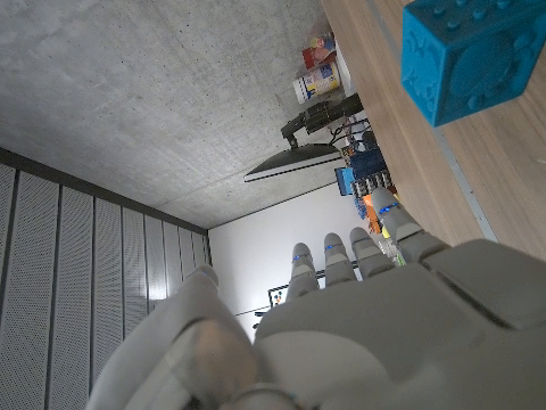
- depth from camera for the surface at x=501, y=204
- approximately 0.217 metres
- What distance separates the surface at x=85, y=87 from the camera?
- approximately 1.072 metres
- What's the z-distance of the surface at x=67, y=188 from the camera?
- approximately 1.462 metres
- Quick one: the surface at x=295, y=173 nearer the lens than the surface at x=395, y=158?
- no
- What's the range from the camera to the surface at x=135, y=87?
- approximately 1.127 metres
